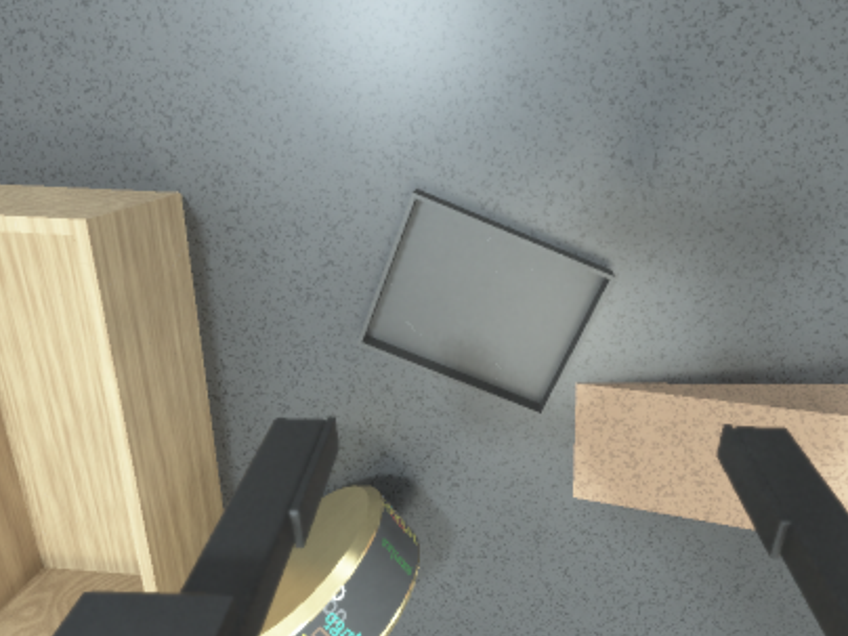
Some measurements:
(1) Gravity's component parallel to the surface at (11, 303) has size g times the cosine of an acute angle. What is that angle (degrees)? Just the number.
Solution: 90
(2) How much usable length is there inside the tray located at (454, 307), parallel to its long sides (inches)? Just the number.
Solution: 3
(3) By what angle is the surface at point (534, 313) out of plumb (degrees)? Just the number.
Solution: 90
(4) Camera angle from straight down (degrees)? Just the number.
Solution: 23
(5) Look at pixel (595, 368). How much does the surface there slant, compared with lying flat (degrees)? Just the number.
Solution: 0
